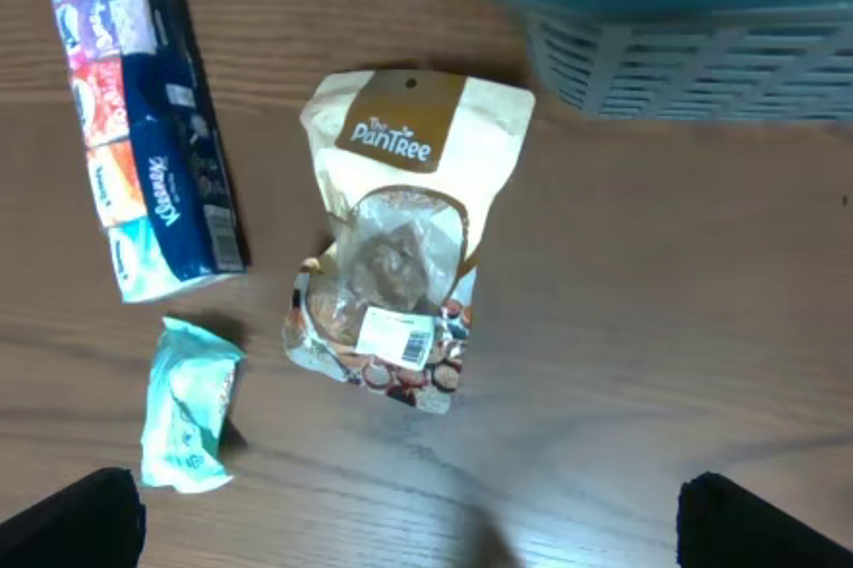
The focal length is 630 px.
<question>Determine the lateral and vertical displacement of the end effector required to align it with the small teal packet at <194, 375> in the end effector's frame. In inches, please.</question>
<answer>left 5.7 / down 6.7</answer>
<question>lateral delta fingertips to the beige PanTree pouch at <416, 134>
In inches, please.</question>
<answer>right 0.2</answer>
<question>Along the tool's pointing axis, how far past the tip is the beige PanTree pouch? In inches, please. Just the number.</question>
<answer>12.6</answer>
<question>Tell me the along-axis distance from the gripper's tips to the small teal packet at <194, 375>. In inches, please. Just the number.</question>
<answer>11.1</answer>
